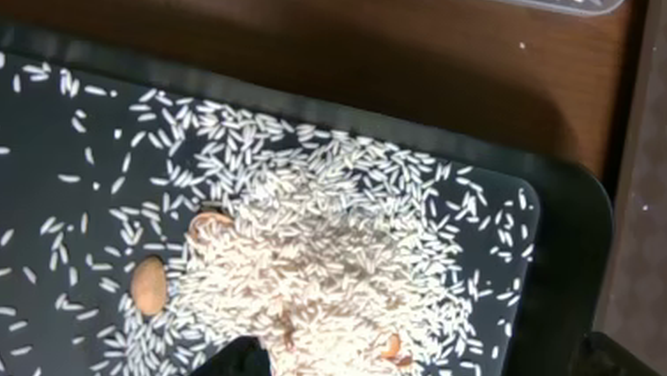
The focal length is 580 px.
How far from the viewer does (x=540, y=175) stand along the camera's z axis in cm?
22.2

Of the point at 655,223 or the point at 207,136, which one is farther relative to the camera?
the point at 655,223

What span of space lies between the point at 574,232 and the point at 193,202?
14.7cm

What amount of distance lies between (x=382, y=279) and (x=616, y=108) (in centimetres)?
12.5

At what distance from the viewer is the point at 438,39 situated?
0.733ft

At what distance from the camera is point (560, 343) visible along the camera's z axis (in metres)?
0.224

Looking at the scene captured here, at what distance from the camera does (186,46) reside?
0.707 feet

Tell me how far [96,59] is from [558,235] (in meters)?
0.186

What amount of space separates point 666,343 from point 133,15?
260 millimetres

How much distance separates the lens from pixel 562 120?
232mm

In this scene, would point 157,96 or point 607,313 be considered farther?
point 607,313

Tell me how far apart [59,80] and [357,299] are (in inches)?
5.23

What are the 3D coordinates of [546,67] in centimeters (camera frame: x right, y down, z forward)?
(8.9, -5.0, 22.9)

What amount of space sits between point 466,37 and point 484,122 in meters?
0.035

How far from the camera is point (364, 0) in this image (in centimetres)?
21.9

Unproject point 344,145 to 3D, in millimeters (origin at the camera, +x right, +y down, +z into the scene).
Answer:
(5, -16, 223)

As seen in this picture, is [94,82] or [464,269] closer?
[94,82]

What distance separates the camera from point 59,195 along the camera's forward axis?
0.217 metres

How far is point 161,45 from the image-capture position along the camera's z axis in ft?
0.703

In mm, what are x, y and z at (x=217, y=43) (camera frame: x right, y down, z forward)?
(-42, -53, 216)

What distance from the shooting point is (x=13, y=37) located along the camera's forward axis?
0.203 m
